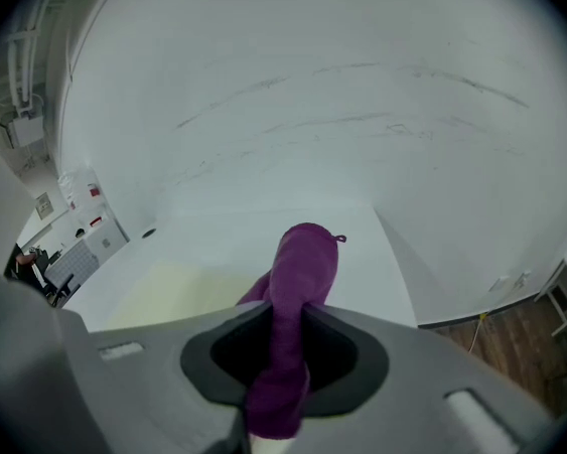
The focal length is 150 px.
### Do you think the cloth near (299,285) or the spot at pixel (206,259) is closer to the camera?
the cloth near (299,285)

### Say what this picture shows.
A gripper holds a bunched purple cloth above a white table beside a scuffed white wall.

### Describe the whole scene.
In the foreground, a grey and black gripper is holding a purple cloth over a white table that has a pale yellow area on it. Behind the table is a white wall with dark scuff marks. A cluttered part of the room is visible on the left, and a brown wood-look floor is on the right.

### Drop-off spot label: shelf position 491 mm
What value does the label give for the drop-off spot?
The label gives 491 mm.

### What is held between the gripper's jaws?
A purple cloth

